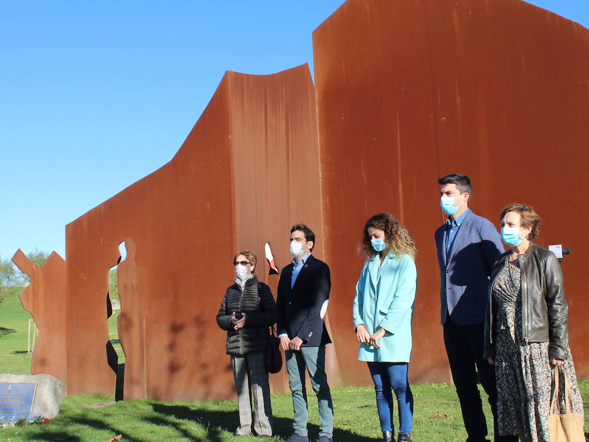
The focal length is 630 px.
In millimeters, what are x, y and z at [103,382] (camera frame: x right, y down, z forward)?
(-2594, 2187, 8381)

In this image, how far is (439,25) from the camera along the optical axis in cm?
817

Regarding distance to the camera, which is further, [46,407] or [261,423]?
[46,407]

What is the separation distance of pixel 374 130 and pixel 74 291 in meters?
4.70

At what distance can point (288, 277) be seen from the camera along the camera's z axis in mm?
5198

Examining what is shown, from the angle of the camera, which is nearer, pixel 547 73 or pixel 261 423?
pixel 261 423

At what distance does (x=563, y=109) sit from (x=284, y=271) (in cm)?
452

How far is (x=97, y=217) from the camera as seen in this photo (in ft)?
28.6

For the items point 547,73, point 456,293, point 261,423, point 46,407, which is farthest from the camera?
point 547,73

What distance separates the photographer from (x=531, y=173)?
762 centimetres

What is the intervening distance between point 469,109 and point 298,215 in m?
2.54

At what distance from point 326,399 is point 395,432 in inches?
37.4

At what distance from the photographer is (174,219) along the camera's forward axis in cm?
825

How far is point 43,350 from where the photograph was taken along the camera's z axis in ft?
28.1

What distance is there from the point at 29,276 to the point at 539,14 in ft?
25.1

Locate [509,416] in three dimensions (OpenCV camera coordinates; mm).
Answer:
(1228, 1117, 3588)

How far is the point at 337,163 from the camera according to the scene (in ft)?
28.0

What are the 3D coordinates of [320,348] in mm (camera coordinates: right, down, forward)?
(202, 1006, 4907)

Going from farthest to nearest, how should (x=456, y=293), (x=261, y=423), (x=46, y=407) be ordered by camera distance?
(x=46, y=407)
(x=261, y=423)
(x=456, y=293)

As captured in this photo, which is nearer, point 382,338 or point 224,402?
point 382,338

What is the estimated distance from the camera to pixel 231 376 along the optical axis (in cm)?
770

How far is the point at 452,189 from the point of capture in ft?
13.9

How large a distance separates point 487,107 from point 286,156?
103 inches
